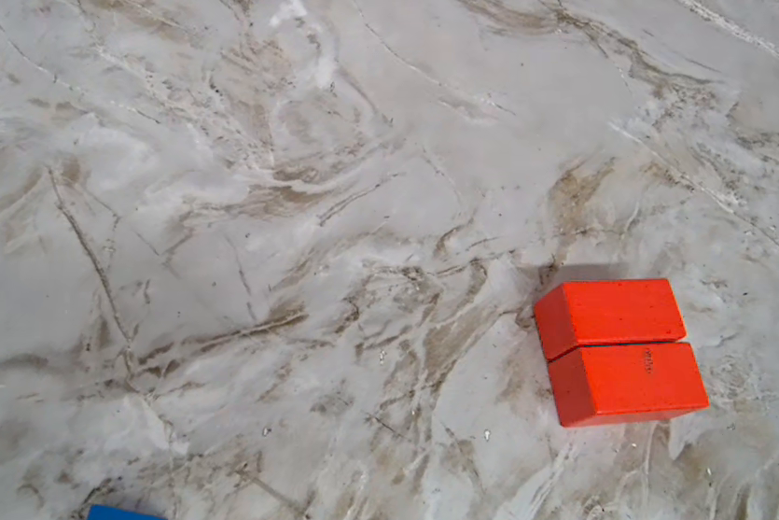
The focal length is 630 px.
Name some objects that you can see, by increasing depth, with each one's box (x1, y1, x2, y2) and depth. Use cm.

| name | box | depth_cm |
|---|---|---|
| red block | [549, 343, 709, 428] | 28.4 |
| red block | [534, 279, 686, 360] | 29.5 |

